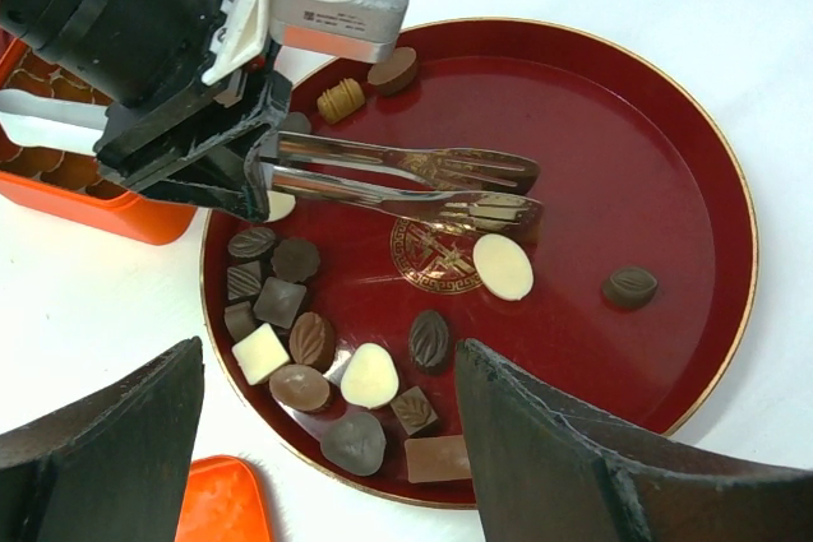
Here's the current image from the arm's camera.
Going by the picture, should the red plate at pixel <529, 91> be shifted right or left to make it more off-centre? right
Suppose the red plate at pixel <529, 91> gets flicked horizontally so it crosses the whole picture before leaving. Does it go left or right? left
